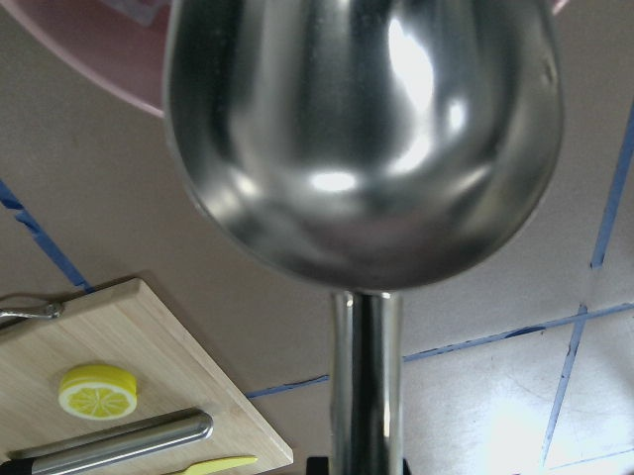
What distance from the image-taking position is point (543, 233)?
0.357m

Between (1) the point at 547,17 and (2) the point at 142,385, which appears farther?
(2) the point at 142,385

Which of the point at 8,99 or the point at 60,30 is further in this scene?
the point at 8,99

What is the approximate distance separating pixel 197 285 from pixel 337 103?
0.267 meters

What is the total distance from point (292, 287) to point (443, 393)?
25.0 centimetres

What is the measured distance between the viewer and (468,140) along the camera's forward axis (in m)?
0.111

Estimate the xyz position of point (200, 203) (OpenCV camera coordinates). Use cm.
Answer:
(-3.0, -0.8, 11.6)

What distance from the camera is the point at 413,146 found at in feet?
0.359

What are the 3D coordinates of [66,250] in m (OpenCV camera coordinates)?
(-0.170, 0.010, 0.310)

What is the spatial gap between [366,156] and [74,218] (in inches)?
9.83

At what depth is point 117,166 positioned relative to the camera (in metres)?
0.274

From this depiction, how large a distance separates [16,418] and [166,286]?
202mm

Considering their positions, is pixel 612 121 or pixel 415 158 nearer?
pixel 415 158

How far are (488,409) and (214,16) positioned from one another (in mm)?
553

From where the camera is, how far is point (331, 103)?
10.8cm

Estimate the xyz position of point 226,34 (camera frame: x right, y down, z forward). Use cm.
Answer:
(-2.2, -4.9, 11.0)

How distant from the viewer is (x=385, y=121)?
0.109 meters

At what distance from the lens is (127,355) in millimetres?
364

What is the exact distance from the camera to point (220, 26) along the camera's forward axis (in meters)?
0.111

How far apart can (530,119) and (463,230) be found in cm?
3.5

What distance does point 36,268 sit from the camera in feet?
1.036

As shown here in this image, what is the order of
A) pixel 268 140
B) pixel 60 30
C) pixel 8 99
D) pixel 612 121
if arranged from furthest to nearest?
pixel 612 121 > pixel 8 99 > pixel 60 30 > pixel 268 140

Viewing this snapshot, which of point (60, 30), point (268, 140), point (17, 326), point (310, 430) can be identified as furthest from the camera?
point (310, 430)
